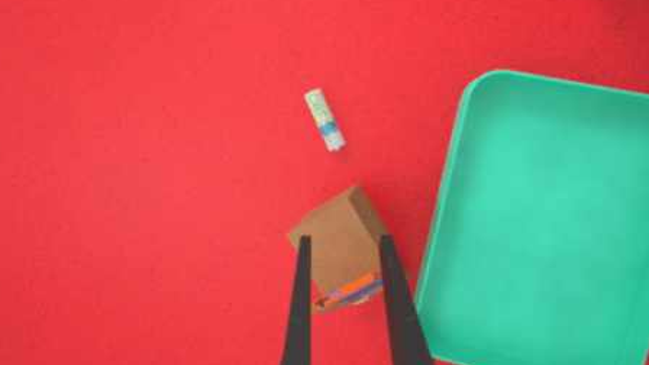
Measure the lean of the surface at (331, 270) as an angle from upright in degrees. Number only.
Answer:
90
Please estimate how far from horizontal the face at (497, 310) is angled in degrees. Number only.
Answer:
0
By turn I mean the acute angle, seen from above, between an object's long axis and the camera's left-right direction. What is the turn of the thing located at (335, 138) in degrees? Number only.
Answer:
65
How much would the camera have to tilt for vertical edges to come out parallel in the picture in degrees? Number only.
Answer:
78
